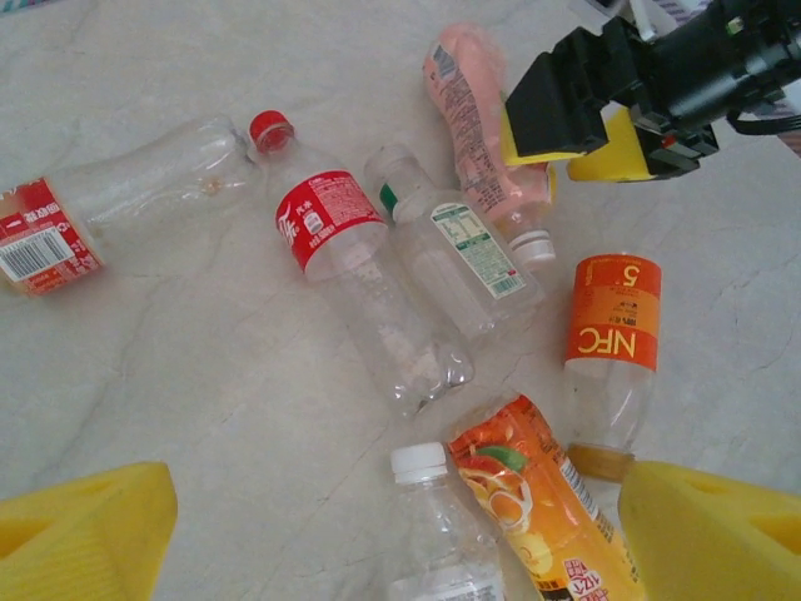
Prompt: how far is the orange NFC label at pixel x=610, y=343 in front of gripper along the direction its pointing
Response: 20.6 cm or so.

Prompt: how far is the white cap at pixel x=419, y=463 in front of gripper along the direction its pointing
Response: 14.5 cm or so.

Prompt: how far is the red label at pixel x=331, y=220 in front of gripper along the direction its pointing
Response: 23.2 cm or so.

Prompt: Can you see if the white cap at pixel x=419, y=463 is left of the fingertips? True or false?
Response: false

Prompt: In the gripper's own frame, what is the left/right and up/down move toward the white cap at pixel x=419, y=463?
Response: It's 1.5 cm right and 13.5 cm down in the gripper's frame.

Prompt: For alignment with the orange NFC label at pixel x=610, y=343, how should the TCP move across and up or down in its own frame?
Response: You'd move 14.1 cm right and 9.2 cm down.

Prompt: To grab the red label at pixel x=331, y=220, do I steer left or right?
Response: The answer is left.

